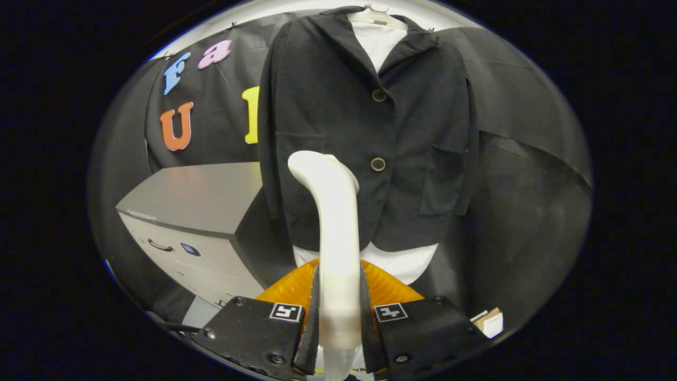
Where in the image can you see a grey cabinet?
(195, 211)

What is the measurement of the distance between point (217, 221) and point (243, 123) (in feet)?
1.98

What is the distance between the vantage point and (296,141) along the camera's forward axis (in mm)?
217

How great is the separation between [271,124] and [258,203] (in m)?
0.17

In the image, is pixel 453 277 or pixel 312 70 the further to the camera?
pixel 453 277

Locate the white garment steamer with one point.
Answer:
[335,233]

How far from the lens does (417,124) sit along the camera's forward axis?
21.8cm

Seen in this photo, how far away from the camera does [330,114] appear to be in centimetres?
20.7

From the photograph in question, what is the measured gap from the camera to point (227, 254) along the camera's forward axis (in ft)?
0.73

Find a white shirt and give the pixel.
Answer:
(378,45)

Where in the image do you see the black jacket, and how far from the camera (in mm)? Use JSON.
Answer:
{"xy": [365, 127], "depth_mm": 214}

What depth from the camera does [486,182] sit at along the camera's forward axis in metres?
0.39

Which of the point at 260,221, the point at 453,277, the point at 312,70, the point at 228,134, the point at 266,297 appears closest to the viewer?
the point at 266,297

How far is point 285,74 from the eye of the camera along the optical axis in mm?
183

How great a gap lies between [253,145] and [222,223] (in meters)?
0.59

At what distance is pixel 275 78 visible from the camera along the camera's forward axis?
19.6cm

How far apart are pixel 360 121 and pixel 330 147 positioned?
5.9 centimetres

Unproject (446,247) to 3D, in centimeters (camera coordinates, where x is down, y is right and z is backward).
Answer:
(24.4, 40.5, -54.7)

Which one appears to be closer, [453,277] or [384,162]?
[384,162]

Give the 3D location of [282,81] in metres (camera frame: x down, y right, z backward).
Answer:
(-0.193, -0.091, -0.187)

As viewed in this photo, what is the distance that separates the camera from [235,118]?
568 mm

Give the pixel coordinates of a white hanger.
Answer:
[376, 16]
